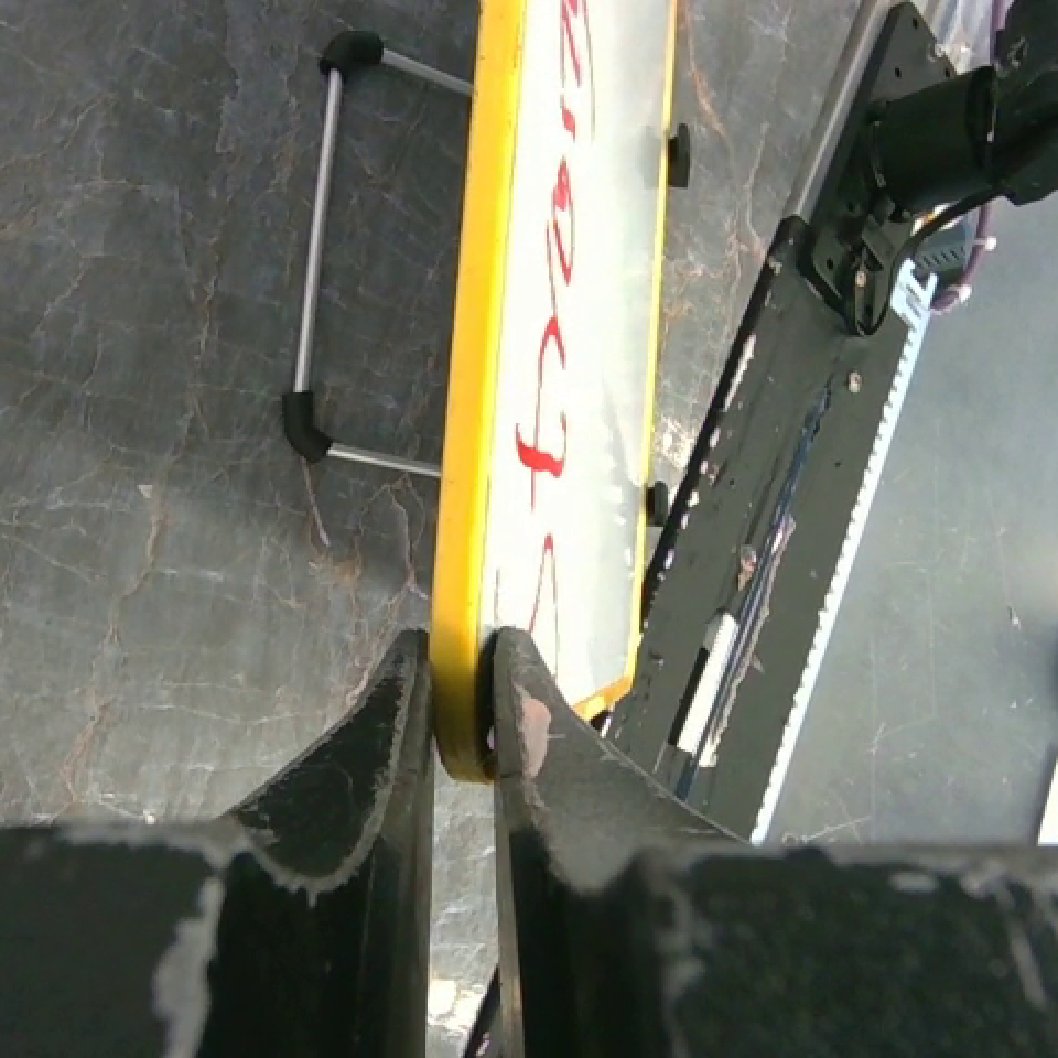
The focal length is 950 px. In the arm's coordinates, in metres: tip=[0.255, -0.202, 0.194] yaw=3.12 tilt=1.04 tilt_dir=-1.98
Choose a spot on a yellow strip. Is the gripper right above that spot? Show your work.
Yellow strip: at (463, 523)
Spot straight below the gripper: (153, 615)
Gap right in the picture ~ -0.011 m, after correcting for the viewing angle (in raw pixels, the point is right of the landing spot)
Gap up in the picture ~ 0.019 m
Picture right, in the arm's axes = (cos(yaw), sin(yaw)) = (cos(3.12), sin(3.12)) = (-1.000, 0.022)
Picture up, in the arm's axes = (-sin(yaw), cos(yaw)) = (-0.022, -1.000)
Move = gap right * picture right + gap up * picture up = -0.011 * (-1.000, 0.022) + 0.019 * (-0.022, -1.000) = (0.011, -0.019) m
Target = tip + move = (0.255, -0.202) + (0.011, -0.019) = (0.266, -0.221) m
Length of the move = sqrt(0.011**2 + (-0.019)**2) = 0.022 m
Lined up (within 0.02 m)? 0.022 >= 0.02, so no
